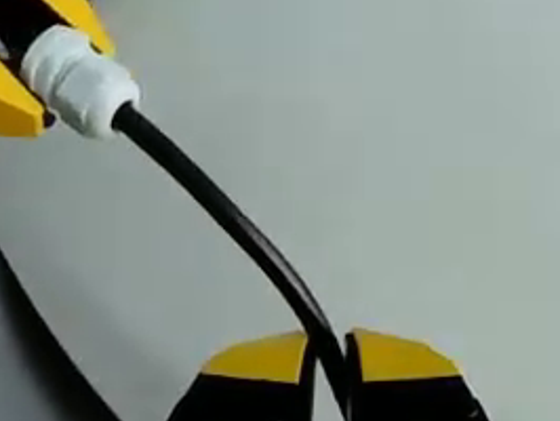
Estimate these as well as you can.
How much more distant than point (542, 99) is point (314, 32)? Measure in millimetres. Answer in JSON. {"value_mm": 104}
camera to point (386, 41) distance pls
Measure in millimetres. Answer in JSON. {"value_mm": 361}
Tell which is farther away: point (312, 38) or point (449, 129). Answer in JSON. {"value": "point (312, 38)"}
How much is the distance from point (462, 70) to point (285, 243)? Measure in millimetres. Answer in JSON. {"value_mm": 198}
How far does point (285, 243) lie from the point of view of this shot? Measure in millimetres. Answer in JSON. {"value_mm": 270}
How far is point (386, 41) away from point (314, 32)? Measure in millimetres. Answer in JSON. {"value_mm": 70}
